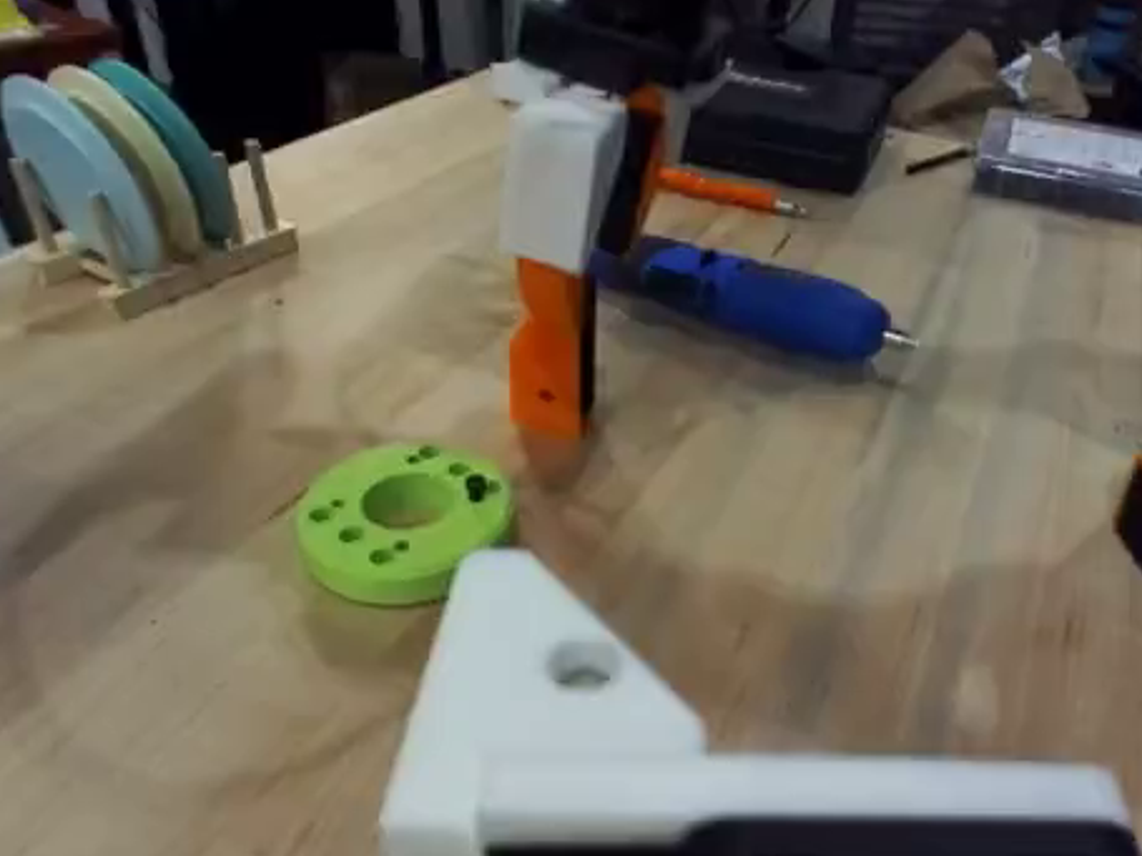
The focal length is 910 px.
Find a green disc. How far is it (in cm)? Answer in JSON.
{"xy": [412, 505], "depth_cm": 40.8}
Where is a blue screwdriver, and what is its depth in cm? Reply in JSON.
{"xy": [774, 304], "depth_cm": 53.5}
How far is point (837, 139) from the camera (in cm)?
74.8
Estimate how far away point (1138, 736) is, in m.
0.350
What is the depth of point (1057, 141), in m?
0.861
